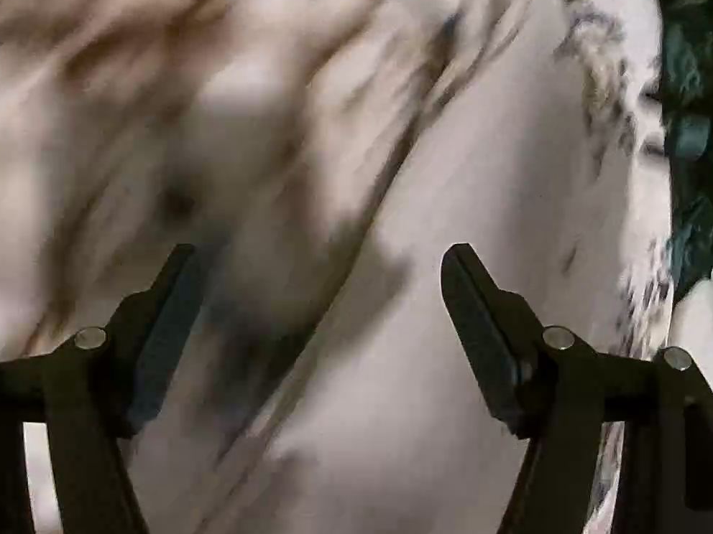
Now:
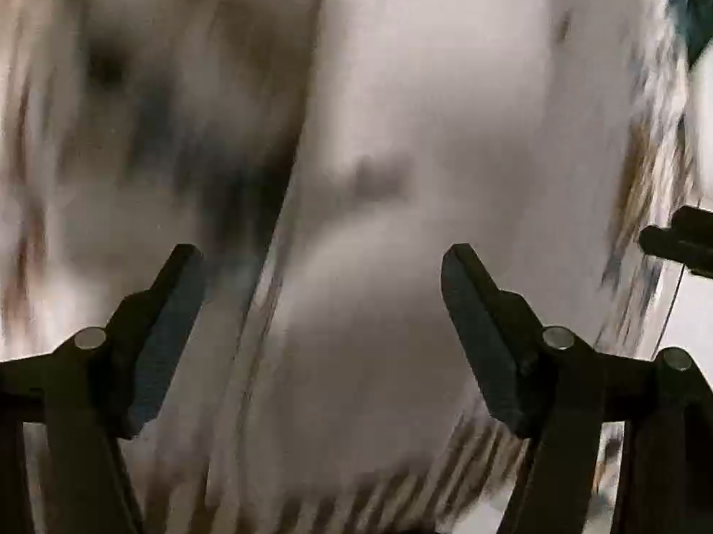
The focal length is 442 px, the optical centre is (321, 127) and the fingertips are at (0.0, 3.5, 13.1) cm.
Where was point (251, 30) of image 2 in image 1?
[309, 217]
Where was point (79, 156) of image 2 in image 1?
[126, 266]
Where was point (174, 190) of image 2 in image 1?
[203, 327]
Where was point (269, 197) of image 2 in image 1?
[282, 357]
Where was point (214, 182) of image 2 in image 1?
[237, 340]
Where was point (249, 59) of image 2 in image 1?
[299, 241]
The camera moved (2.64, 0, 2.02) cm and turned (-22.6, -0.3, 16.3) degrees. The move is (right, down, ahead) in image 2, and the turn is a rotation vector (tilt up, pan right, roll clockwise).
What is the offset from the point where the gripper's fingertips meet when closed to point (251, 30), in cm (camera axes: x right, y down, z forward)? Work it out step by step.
In image 1: (309, 217)
Lens distortion: small
With the camera's turn undone = (309, 217) rotated by (22.6, 0.3, -16.3) degrees = (312, 42)
Shift in x = 312 - 251 = 61 px
Pixels from centre = 312 - 321 = -9 px
Depth = (focal length · move right - pixels from centre · move ahead) / shift = (442 · 2.64 - (-9) · 2.02) / 61 = (1166.88 - (-18.18)) / 61 = 1185.06 / 61 = 19.4 cm
Right of the camera ≈ -3.2 cm
Down from the camera ≈ -4.4 cm
From the fingertips = (right, down, depth) - fingertips = (-3.2, -4.4, 19.4) - (0.0, 3.5, 13.1) = (-3.2, -7.9, 6.3) cm
Would the fingertips close on that exact spot? no
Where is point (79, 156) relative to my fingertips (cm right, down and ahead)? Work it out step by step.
In image 1: (126, 266)
Lens distortion: too large to triangulate
Estimated depth ≈ 15.4 cm
Right of the camera ≈ -9.5 cm
Down from the camera ≈ 1.1 cm
From the fingertips = (right, down, depth) - fingertips = (-9.5, 1.1, 15.4) - (0.0, 3.5, 13.1) = (-9.5, -2.4, 2.3) cm
Would the fingertips close on that exact spot? no
